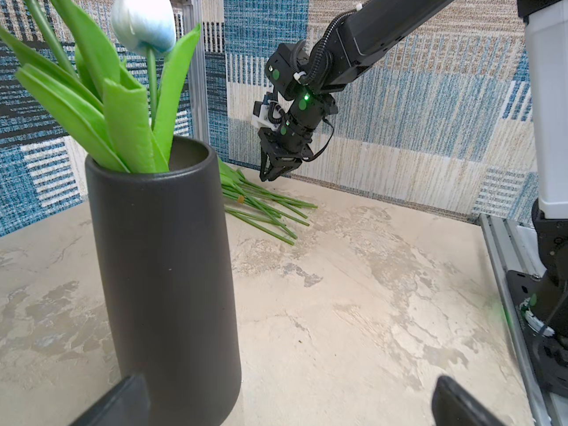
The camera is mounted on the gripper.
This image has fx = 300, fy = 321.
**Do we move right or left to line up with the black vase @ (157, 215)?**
left

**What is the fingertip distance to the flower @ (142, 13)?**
roughly 19.0 centimetres

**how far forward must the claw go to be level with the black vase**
roughly 7.7 centimetres

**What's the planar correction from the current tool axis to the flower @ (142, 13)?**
7.7 centimetres left, 11.0 centimetres up

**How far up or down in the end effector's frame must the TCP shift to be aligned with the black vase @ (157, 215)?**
2.2 centimetres up

